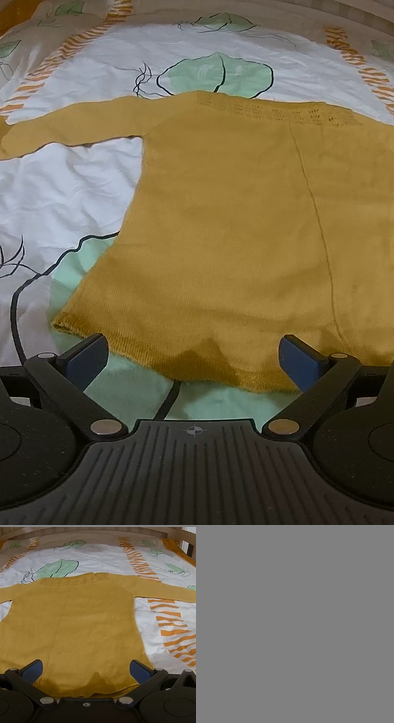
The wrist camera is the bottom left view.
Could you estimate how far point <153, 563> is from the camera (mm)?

599

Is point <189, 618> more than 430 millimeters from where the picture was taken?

No.

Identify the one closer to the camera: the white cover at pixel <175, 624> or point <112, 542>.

white cover at pixel <175, 624>

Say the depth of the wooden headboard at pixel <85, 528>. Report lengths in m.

1.000

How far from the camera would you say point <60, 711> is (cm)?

4.8

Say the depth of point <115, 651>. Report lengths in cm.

24.2

